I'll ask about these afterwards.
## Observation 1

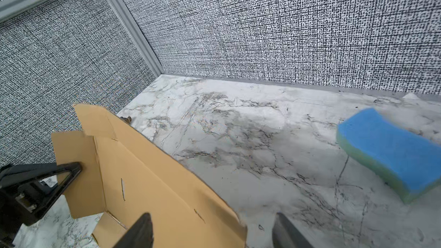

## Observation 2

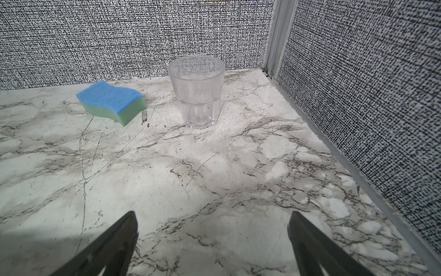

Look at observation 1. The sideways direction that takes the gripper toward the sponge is right.
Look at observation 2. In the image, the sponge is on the left.
